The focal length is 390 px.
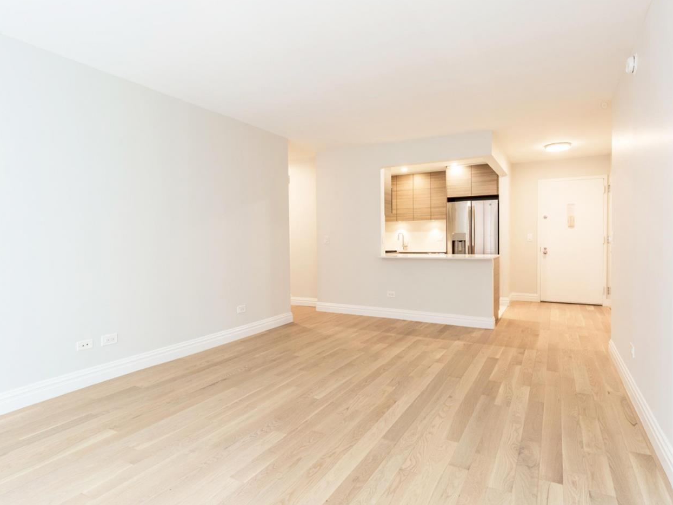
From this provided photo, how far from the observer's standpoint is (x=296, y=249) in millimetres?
7209

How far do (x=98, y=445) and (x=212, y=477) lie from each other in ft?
2.73

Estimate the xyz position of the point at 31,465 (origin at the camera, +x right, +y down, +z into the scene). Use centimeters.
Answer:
(-160, 112, 209)

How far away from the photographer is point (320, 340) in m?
4.56

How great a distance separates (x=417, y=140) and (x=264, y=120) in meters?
2.21

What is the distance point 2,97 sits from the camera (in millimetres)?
2738

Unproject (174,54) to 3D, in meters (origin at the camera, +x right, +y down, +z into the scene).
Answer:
(-1.25, -1.53, 3.03)

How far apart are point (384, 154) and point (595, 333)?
143 inches

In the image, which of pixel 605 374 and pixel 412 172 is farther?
pixel 412 172

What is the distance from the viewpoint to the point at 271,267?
5.19 metres

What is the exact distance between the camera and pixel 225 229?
4470 mm

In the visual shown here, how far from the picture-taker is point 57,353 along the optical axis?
3033 millimetres

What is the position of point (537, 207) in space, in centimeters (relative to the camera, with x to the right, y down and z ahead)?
(374, -83, 720)

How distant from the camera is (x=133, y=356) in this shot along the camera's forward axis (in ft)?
11.7

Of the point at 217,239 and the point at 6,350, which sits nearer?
the point at 6,350

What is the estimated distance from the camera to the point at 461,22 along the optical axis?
2568 millimetres

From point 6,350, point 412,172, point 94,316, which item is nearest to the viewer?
point 6,350

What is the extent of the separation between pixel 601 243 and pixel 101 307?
7427 mm

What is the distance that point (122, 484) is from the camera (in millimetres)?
1897

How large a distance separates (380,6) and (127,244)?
110 inches

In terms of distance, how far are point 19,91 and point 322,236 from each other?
4225mm

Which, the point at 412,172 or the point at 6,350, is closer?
the point at 6,350

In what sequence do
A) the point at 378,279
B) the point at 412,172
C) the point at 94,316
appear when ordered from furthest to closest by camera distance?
the point at 412,172, the point at 378,279, the point at 94,316
